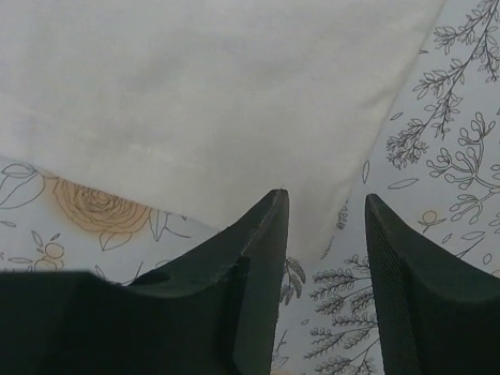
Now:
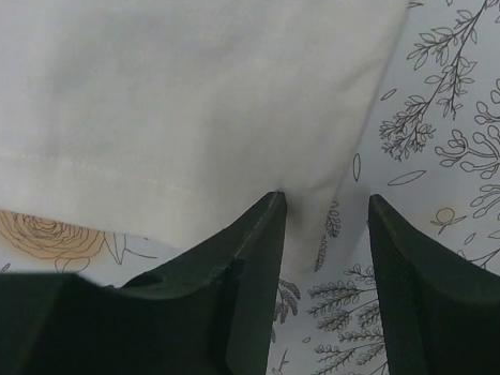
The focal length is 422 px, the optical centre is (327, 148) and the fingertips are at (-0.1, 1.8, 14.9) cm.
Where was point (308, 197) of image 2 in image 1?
[325, 193]
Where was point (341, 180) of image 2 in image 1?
[352, 181]
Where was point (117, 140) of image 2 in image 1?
[181, 132]
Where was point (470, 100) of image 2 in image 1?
[456, 126]
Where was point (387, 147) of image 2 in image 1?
[390, 157]
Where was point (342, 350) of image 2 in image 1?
[333, 334]
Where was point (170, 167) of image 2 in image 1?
[219, 158]
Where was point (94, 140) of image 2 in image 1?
[163, 131]
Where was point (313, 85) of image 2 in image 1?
[342, 103]
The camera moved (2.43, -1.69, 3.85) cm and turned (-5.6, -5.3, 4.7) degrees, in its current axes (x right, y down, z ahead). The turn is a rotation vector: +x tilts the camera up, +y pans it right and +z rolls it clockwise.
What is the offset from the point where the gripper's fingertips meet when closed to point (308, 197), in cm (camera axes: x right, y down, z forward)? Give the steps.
Same point in image 1: (325, 193)
Lens distortion: small
Corrected for the turn = (325, 193) rotated by (5.6, 5.3, -4.7) degrees = (366, 150)
Parallax in x = 366 - 308 = 58 px
Pixels from centre = 366 - 327 = 39 px
Depth = (focal length * move right - pixels from centre * move ahead) / parallax = (422 * 2.43 - 39 * 3.85) / 58 = (1025.46 - 150.15) / 58 = 875.31 / 58 = 15.1 cm
Right of the camera = (x - centre x) * depth / focal length = (308 - 327) * 15.1 / 422 = -0.7 cm
Down from the camera = (y - centre y) * depth / focal length = (197 - 148) * 15.1 / 422 = 1.8 cm
Offset = (right, down, depth) - fingertips = (-0.7, 1.8, 15.1) - (-0.1, 1.8, 14.9) = (-0.6, 0.0, 0.2) cm
Between the fingers? yes
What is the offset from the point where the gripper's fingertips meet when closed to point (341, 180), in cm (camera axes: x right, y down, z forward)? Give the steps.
Same point in image 1: (352, 181)
Lens distortion: small
Corrected for the turn = (352, 181) rotated by (5.6, 5.3, -4.7) degrees = (392, 136)
Parallax in x = 392 - 341 = 51 px
Pixels from centre = 392 - 327 = 65 px
Depth = (focal length * move right - pixels from centre * move ahead) / parallax = (422 * 2.43 - 65 * 3.85) / 51 = (1025.46 - 250.25) / 51 = 775.21 / 51 = 15.2 cm
Right of the camera = (x - centre x) * depth / focal length = (341 - 327) * 15.2 / 422 = 0.5 cm
Down from the camera = (y - centre y) * depth / focal length = (180 - 148) * 15.2 / 422 = 1.2 cm
Offset = (right, down, depth) - fingertips = (0.5, 1.2, 15.2) - (-0.1, 1.8, 14.9) = (0.6, -0.6, 0.3) cm
Between the fingers? maybe
